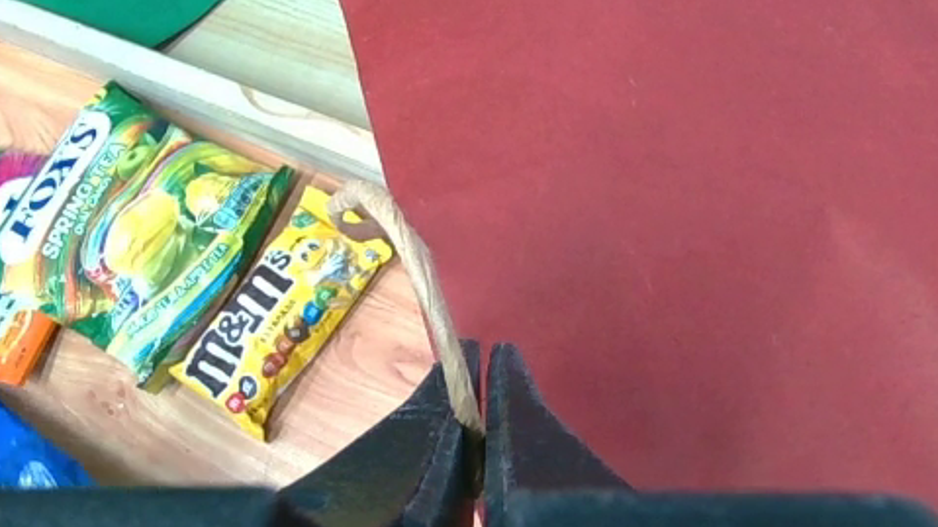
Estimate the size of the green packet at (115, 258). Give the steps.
Physical span: about 12.2 cm
Endpoints: (74, 327), (191, 135)
Apparent span = sqrt((191 - 74)^2 + (327 - 135)^2) = 225 px
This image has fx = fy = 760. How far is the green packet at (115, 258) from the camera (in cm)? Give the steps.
Distance from the camera = focal length * physical span / apparent span = 760 * 12.2 / 225 = 41.2 cm
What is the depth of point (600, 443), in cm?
16.6
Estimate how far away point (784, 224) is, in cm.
18.3
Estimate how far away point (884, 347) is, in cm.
17.0
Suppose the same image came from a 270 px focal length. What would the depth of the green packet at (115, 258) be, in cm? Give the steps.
Distance from the camera = focal length * physical span / apparent span = 270 * 12.2 / 225 = 14.6 cm
